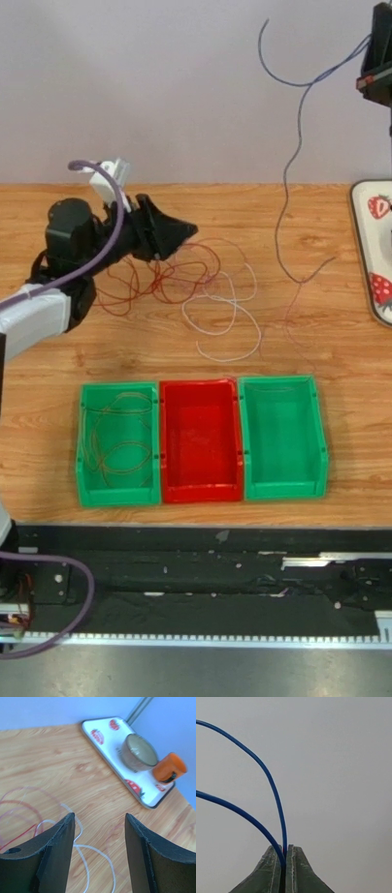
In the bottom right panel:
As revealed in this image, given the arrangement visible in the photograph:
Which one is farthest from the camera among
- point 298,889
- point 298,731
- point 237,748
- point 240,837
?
point 240,837

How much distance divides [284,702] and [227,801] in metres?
0.19

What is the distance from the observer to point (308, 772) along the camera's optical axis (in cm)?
50.1

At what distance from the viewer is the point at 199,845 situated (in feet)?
2.01

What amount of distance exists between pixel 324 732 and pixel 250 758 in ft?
0.41

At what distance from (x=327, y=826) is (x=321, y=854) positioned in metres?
0.05

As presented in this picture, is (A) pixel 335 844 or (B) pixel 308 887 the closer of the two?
(B) pixel 308 887

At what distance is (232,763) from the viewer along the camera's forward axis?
0.53 meters

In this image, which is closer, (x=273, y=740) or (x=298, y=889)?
(x=298, y=889)

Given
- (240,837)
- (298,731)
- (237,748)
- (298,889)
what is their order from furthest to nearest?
(240,837)
(237,748)
(298,731)
(298,889)

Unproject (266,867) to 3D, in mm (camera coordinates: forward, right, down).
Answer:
(112, -10, 25)

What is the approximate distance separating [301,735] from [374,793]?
0.449 feet

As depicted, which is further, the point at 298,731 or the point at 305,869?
the point at 298,731

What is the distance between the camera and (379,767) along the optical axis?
1.538 feet

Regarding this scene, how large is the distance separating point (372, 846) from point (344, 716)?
0.20 m

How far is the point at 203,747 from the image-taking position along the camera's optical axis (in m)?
0.53

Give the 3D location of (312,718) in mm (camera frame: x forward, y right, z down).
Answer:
(469, 26, -107)

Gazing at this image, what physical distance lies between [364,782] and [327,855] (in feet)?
0.47

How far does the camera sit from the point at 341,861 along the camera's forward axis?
54.3 centimetres

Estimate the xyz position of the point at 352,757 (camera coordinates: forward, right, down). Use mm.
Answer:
(474, 83, -52)

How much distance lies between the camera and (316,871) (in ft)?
1.84

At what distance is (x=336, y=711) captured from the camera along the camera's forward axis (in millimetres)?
456

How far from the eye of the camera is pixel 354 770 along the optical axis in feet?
1.58
